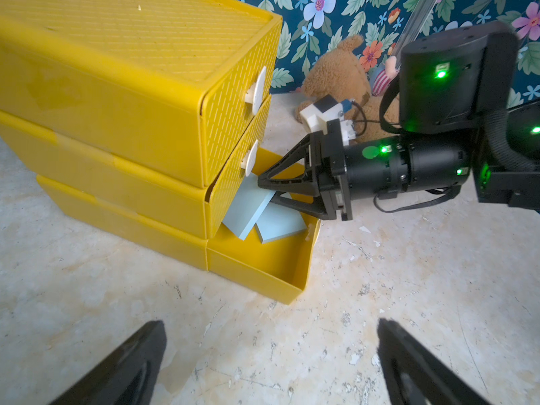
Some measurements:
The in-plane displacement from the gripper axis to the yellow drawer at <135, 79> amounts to 8.0 centimetres to the left and 8.9 centimetres up.
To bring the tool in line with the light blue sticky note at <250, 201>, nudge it left.
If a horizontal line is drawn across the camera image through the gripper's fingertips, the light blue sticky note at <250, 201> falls above it.
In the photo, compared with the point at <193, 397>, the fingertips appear higher.
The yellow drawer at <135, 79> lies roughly 14.7 centimetres from the fingertips.
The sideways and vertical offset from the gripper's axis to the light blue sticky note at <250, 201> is 3.1 centimetres to the left and 4.1 centimetres down.
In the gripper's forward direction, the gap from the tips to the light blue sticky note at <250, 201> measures 20.0 centimetres.
